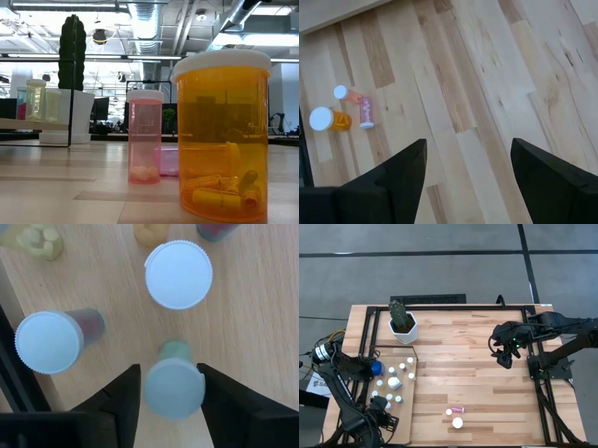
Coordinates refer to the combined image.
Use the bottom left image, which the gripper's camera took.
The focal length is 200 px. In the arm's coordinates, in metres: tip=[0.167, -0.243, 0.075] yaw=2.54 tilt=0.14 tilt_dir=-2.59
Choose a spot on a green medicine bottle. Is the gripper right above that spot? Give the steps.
Green medicine bottle: at (174, 388)
Where the gripper would land: (168, 372)
Gap right in the image ≈ -0.001 m
Gap up in the image ≈ 0.002 m
Image right, in the arm's axes = (cos(yaw), sin(yaw)) = (cos(2.54), sin(2.54)) = (-0.824, 0.566)
Image up, in the arm's axes = (-sin(yaw), cos(yaw)) = (-0.566, -0.824)
Move = gap right × image right + gap up × image up = -0.001 × (-0.824, 0.566) + 0.002 × (-0.566, -0.824) = (0.000, -0.002) m
New position = tip + move = (0.167, -0.243) + (0.000, -0.002) = (0.167, -0.245) m
Distance to move = √(0.000² + (-0.002)²) = 0.002 m
Lined up (within 0.02 m)? 0.002 < 0.02, so yes
